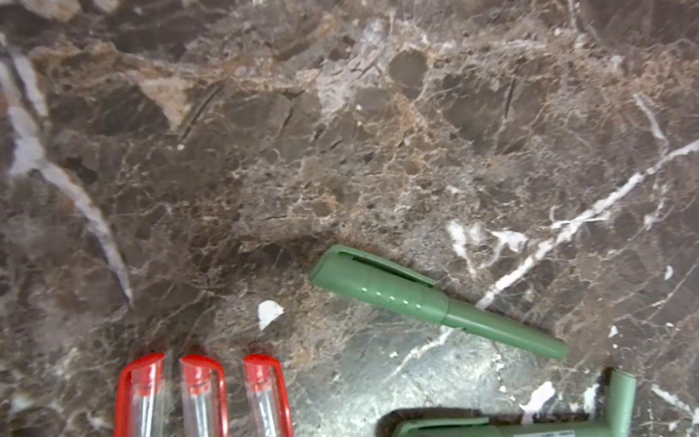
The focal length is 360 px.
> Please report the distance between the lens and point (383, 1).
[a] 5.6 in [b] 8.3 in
[a] 5.6 in
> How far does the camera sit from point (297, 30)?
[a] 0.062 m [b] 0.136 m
[b] 0.136 m
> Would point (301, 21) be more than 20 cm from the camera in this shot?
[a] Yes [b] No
[b] No
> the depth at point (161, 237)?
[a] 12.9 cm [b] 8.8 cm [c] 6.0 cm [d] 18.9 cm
[a] 12.9 cm
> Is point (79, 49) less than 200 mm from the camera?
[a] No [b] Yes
[b] Yes
